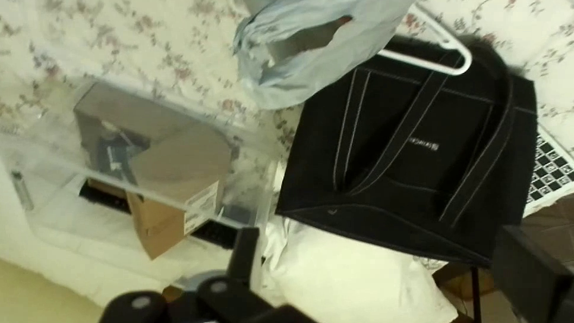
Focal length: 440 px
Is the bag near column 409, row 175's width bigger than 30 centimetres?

yes

